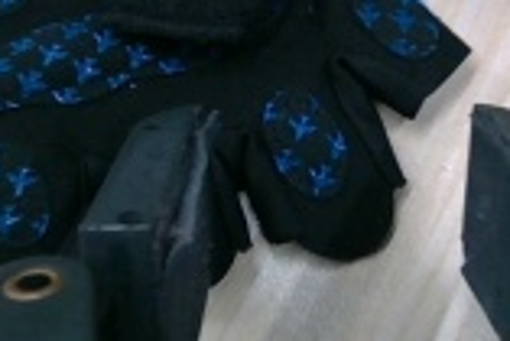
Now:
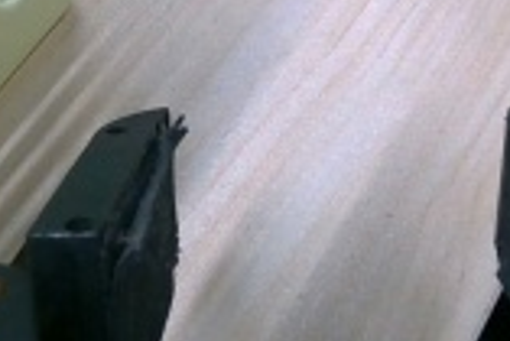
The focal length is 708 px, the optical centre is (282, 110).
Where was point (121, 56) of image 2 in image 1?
out of view
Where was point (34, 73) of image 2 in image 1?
out of view
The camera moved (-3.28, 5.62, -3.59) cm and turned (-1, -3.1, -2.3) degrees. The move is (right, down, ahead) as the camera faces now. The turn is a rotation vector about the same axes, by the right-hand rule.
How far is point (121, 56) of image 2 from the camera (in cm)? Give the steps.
Same point in image 1: out of view, so can't triangulate
Estimated depth ~ 14.6 cm
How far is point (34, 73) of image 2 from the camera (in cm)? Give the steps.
Same point in image 1: out of view, so can't triangulate
Estimated depth ~ 14.4 cm
